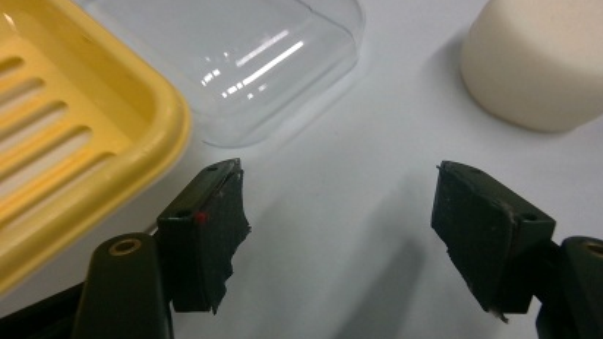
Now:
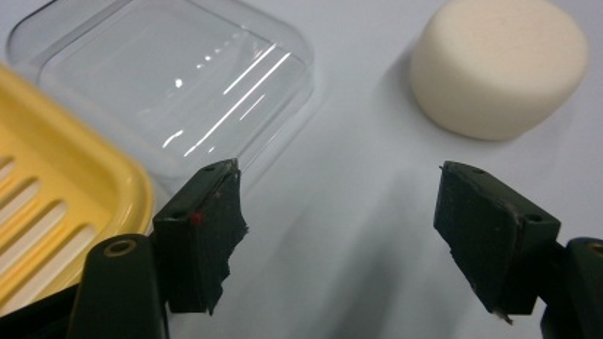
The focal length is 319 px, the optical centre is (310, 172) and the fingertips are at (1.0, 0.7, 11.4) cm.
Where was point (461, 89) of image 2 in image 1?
[522, 65]
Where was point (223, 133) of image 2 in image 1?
[263, 84]
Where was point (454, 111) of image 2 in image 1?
[510, 92]
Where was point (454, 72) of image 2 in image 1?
[516, 46]
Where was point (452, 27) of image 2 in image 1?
[518, 2]
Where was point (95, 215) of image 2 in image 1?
[119, 145]
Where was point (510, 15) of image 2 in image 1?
out of view
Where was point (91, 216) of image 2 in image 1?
[115, 146]
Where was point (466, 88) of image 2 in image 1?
[528, 64]
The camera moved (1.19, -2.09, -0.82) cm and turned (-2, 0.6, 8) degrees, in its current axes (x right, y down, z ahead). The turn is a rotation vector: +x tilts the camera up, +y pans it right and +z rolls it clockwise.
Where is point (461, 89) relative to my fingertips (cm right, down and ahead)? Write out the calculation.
Same point in image 1: (522, 65)
Lens distortion: small
With the camera's turn undone = (522, 65) rotated by (2, -0.6, -8) degrees = (502, 25)
Disparity in y = 25 - 89 = -64 px
Pixels from centre = 25 - 172 = -147 px
Depth = (focal length * move down - pixels from centre * move ahead) / disparity = (319 * (-2.09) - (-147) * (-0.82)) / (-64) = (-666.71 - 120.54) / (-64) = -787.25 / (-64) = 12.3 cm
Right of the camera = (x - centre x) * depth / focal length = (461 - 310) * 12.3 / 319 = 5.8 cm
Down from the camera = (y - centre y) * depth / focal length = (89 - 172) * 12.3 / 319 = -3.2 cm
From the fingertips = (right, down, depth) - fingertips = (5.8, -3.2, 12.3) - (1.0, 0.7, 11.4) = (4.8, -3.9, 0.9) cm
Between the fingers? no
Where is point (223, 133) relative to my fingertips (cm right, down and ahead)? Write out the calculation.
Same point in image 1: (263, 84)
Lens distortion: small
With the camera's turn undone = (263, 84) rotated by (2, -0.6, -8) degrees = (246, 80)
Disparity in y = 80 - 133 = -53 px
Pixels from centre = 80 - 172 = -92 px
Depth = (focal length * move down - pixels from centre * move ahead) / disparity = (319 * (-2.09) - (-92) * (-0.82)) / (-53) = (-666.71 - 75.44) / (-53) = -742.15 / (-53) = 14.0 cm
Right of the camera = (x - centre x) * depth / focal length = (223 - 310) * 14.0 / 319 = -3.8 cm
Down from the camera = (y - centre y) * depth / focal length = (133 - 172) * 14.0 / 319 = -1.7 cm
From the fingertips = (right, down, depth) - fingertips = (-3.8, -1.7, 14.0) - (1.0, 0.7, 11.4) = (-4.8, -2.4, 2.6) cm
Between the fingers? no
